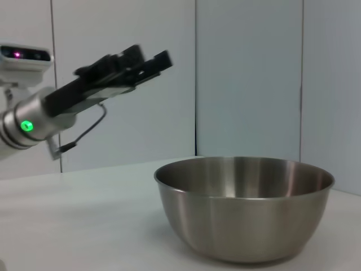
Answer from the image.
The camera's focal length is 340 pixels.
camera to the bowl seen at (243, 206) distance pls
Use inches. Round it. Estimated at 14 inches.
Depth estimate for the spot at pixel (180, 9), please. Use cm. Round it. About 102 centimeters.
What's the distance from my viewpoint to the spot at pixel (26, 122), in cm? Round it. The spot at pixel (26, 122) sits about 46 centimeters away.
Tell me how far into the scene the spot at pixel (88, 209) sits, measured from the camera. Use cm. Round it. Estimated at 61 centimeters.
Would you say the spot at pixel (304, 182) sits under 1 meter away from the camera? yes
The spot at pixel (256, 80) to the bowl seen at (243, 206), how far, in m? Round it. Around 0.54 meters, point to point.
